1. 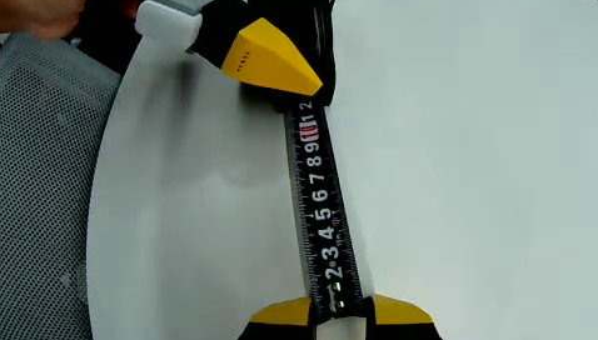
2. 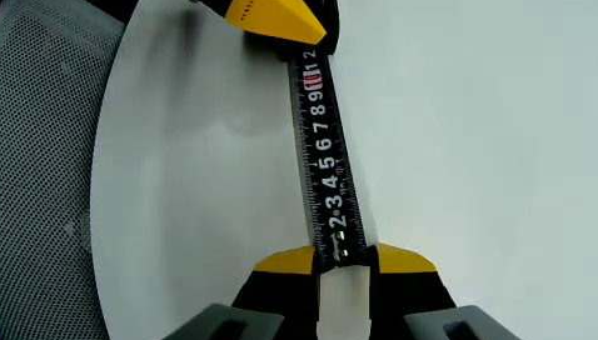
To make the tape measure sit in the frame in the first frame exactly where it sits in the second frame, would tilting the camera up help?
no
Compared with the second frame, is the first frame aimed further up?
yes
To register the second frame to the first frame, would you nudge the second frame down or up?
down
